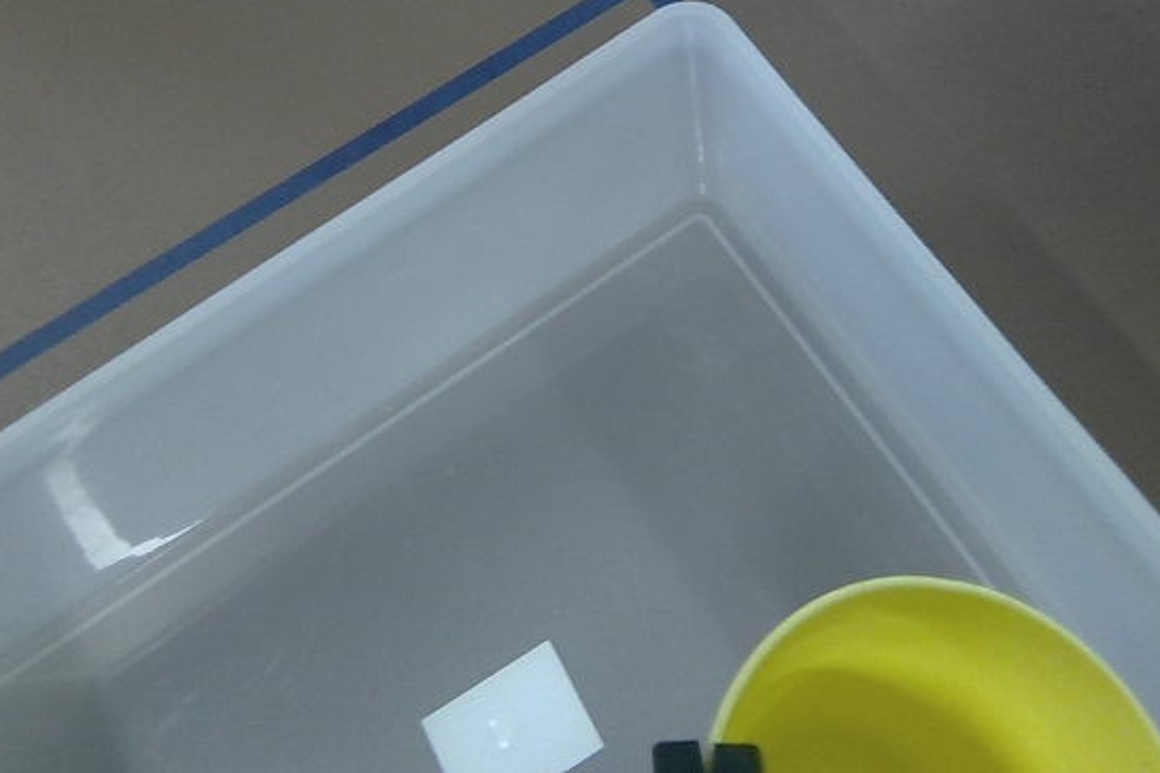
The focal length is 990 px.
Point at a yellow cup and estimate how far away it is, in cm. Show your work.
Location: (935, 686)
Edge pixels: (738, 675), (1116, 675)
Size in pixels = 1116 - 738 = 378 px
Actual size: about 7.4 cm
Depth = focal length * actual size / size in pixels = 990 * 7.4 / 378 = 19.4 cm
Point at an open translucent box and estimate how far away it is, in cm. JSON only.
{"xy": [850, 241], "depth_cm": 26.4}
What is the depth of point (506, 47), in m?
0.384
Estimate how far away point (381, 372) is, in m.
0.324
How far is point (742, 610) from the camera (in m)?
0.302
